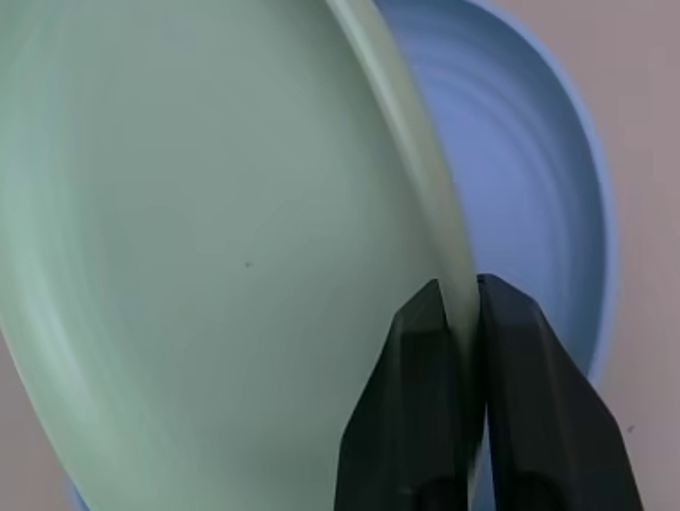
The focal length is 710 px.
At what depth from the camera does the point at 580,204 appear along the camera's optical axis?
199 millimetres

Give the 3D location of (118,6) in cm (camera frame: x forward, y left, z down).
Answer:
(17.7, 5.3, -6.0)

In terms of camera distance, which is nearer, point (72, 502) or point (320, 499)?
point (320, 499)

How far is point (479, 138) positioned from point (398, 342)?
0.436ft

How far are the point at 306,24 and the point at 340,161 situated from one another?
0.028m

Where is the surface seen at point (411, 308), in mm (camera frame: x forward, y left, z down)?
(114, -12, 9)

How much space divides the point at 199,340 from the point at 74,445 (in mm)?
55

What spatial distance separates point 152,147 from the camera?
0.616ft

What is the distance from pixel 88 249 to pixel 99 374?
3.7 cm

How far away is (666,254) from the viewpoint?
19.0cm

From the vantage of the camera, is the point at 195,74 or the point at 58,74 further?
the point at 58,74

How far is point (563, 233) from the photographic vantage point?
201mm

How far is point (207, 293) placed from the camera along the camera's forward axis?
18.9cm

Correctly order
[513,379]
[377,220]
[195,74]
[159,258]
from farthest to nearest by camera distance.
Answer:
[159,258] > [195,74] > [377,220] > [513,379]

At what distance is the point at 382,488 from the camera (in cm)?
8.3

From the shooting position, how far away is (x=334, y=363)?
16.2 centimetres

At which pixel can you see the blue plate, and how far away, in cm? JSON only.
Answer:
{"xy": [539, 177], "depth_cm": 21.0}

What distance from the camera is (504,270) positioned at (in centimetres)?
20.2
